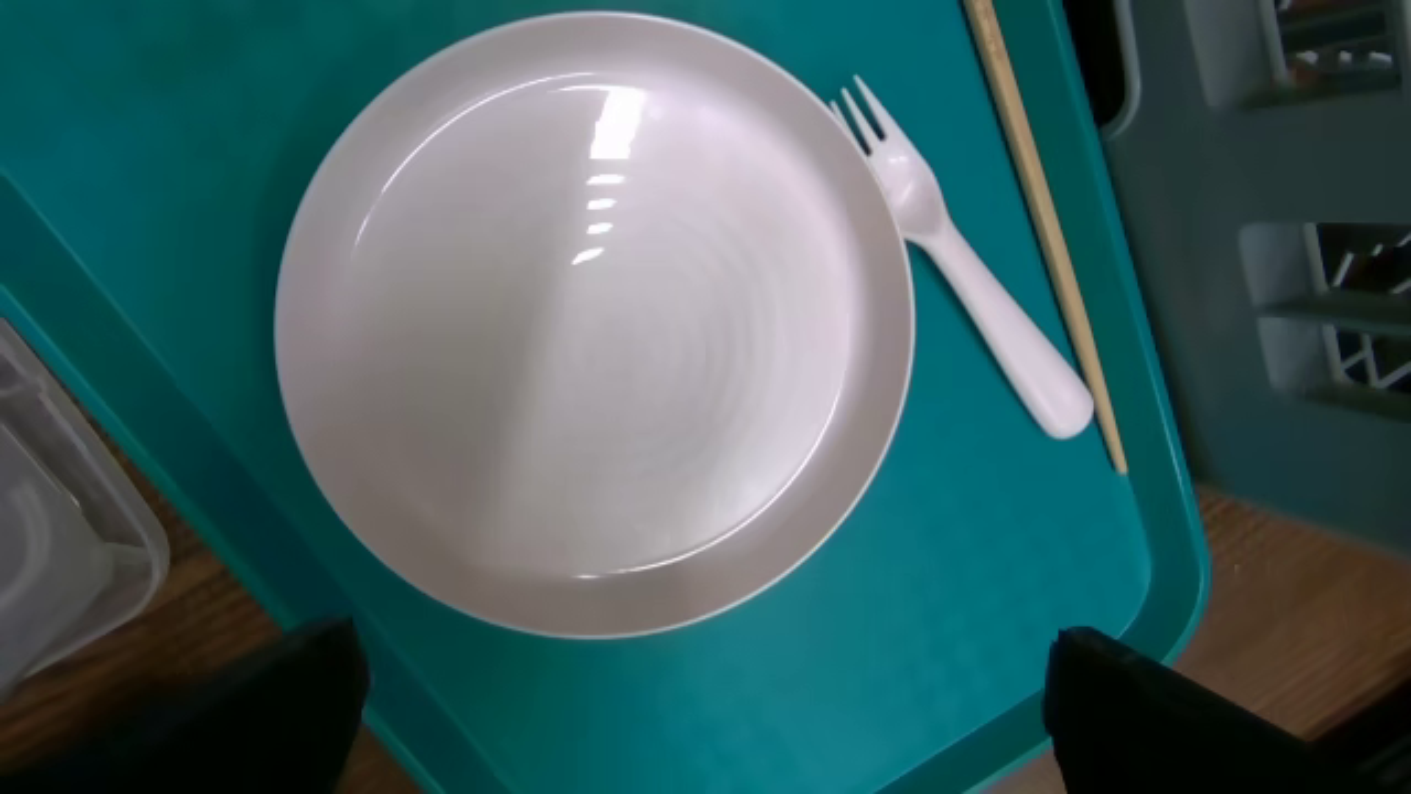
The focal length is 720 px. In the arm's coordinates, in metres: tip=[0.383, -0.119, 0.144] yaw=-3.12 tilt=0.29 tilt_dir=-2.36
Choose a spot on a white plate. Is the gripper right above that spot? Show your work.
White plate: at (596, 307)
Where the gripper would land: (608, 392)
Error right in the image: about -0.003 m
Error up in the image: about 0.027 m
Image right, in the arm's axes = (cos(yaw), sin(yaw)) = (cos(-3.12), sin(-3.12)) = (-1.000, -0.022)
Image up, in the arm's axes = (-sin(yaw), cos(yaw)) = (0.022, -1.000)
Move = error right * image right + error up * image up = -0.003 * (-1.000, -0.022) + 0.027 * (0.022, -1.000) = (0.004, -0.027) m
New position = tip + move = (0.383, -0.119) + (0.004, -0.027) = (0.387, -0.146) m
Length of the move = sqrt(0.004^2 + (-0.027)^2) = 0.027 m
Lined up (within 0.02 m)? 0.027 >= 0.02, so no
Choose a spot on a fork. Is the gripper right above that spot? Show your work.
Fork: at (1046, 382)
Where the gripper would land: (608, 392)
Error right in the image: about 0.158 m
Error up in the image: about -0.002 m
Image right, in the arm's axes = (cos(yaw), sin(yaw)) = (cos(-3.12), sin(-3.12)) = (-1.000, -0.022)
Image up, in the arm's axes = (-sin(yaw), cos(yaw)) = (0.022, -1.000)
Move = error right * image right + error up * image up = 0.158 * (-1.000, -0.022) + (-0.002) * (0.022, -1.000) = (-0.158, -0.001) m
New position = tip + move = (0.383, -0.119) + (-0.158, -0.001) = (0.225, -0.120) m
Length of the move = sqrt((-0.158)^2 + (-0.001)^2) = 0.158 m
Lined up (within 0.02 m)? 0.158 >= 0.02, so no
